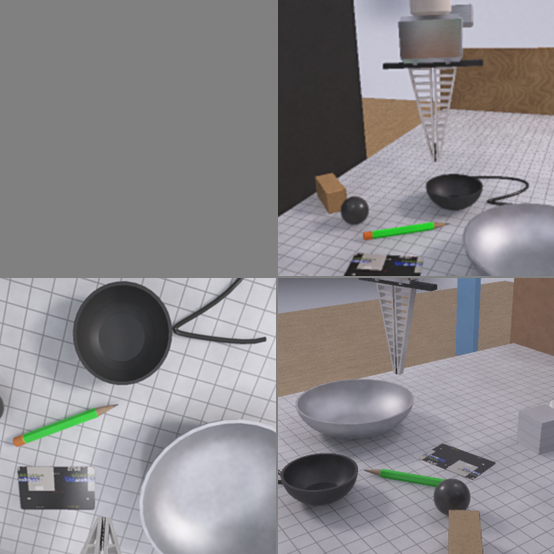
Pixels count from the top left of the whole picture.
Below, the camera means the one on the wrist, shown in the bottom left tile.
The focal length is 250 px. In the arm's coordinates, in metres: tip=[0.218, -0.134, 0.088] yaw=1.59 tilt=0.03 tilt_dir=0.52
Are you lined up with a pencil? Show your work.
Pencil: at (61, 425)
Going straight down, the gripper lands at: (108, 452)
Gap right in the image ≈ -0.047 m
Gap up in the image ≈ 0.035 m
Image right, in the arm's axes = (cos(yaw), sin(yaw)) = (cos(1.59), sin(1.59)) = (-0.019, 1.000)
Image up, in the arm's axes = (-sin(yaw), cos(yaw)) = (-1.000, -0.019)
Move = gap right · image right + gap up · image up = -0.047 · (-0.019, 1.000) + 0.035 · (-1.000, -0.019) = (-0.034, -0.048) m
Goal = tip + move = (0.218, -0.134) + (-0.034, -0.048) = (0.184, -0.182) m
Distance to move = √((-0.034)² + (-0.048)²) = 0.059 m
Lined up (within 0.02 m)? 0.059 ≥ 0.02, so no
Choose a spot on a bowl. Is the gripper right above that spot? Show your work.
Bowl: at (122, 333)
Going straight down, the gripper lands at: (108, 452)
Gap right in the image ≈ 0.017 m
Gap up in the image ≈ 0.125 m
Image right, in the arm's axes = (cos(yaw), sin(yaw)) = (cos(1.59), sin(1.59)) = (-0.019, 1.000)
Image up, in the arm's axes = (-sin(yaw), cos(yaw)) = (-1.000, -0.019)
Move = gap right · image right + gap up · image up = 0.017 · (-0.019, 1.000) + 0.125 · (-1.000, -0.019) = (-0.125, 0.015) m
Goal = tip + move = (0.218, -0.134) + (-0.125, 0.015) = (0.093, -0.119) m
Distance to move = √((-0.125)² + 0.015²) = 0.126 m
Lined up (within 0.02 m)? 0.126 ≥ 0.02, so no
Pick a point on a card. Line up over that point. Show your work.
Card: at (56, 487)
Going straight down, the gripper lands at: (108, 452)
Gap right in the image ≈ -0.059 m
Gap up in the image ≈ -0.041 m
Image right, in the arm's axes = (cos(yaw), sin(yaw)) = (cos(1.59), sin(1.59)) = (-0.019, 1.000)
Image up, in the arm's axes = (-sin(yaw), cos(yaw)) = (-1.000, -0.019)
Move = gap right · image right + gap up · image up = -0.059 · (-0.019, 1.000) + (-0.041) · (-1.000, -0.019) = (0.042, -0.058) m
Goal = tip + move = (0.218, -0.134) + (0.042, -0.058) = (0.260, -0.192) m
Distance to move = √(0.042² + (-0.058)²) = 0.072 m
Lined up to begin with (within 0.02 m)? 0.072 ≥ 0.02, so no
